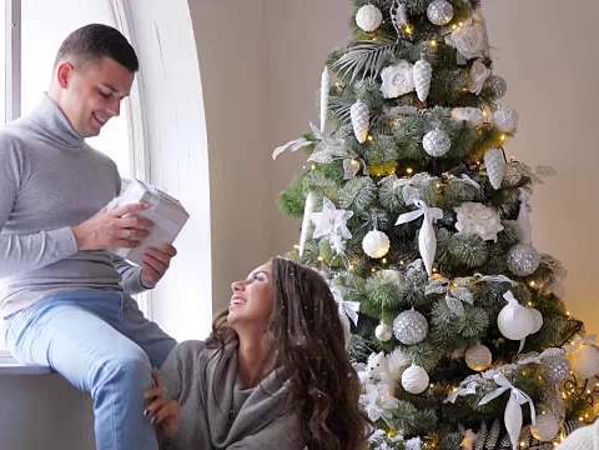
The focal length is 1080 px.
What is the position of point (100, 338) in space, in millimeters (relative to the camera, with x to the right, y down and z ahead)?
(-400, 227, 2171)

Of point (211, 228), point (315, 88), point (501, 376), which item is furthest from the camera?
point (315, 88)

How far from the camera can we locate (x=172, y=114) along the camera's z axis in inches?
139

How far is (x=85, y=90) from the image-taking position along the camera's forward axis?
2.41 m

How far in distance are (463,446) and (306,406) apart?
27.7 inches

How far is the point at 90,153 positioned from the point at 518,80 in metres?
2.10

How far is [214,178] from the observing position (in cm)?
353

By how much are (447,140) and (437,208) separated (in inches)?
7.3

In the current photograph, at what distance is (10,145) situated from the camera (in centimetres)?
229

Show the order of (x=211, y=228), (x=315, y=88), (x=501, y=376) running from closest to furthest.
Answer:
(x=501, y=376) → (x=211, y=228) → (x=315, y=88)

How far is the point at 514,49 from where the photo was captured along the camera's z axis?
4.13m

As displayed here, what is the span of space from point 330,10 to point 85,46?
6.41ft

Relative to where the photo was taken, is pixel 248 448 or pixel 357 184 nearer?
pixel 248 448

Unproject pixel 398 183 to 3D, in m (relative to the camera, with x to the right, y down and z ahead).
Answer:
(0.27, -0.11, 2.95)

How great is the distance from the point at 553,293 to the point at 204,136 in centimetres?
120

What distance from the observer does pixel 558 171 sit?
408cm

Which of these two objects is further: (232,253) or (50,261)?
(232,253)

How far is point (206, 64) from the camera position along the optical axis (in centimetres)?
353

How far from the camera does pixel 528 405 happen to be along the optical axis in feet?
9.47

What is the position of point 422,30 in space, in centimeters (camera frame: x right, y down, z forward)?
(36, -57, 316)

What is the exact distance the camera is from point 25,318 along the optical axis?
2342mm

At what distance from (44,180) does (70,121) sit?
0.17m

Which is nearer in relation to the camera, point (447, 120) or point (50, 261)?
point (50, 261)
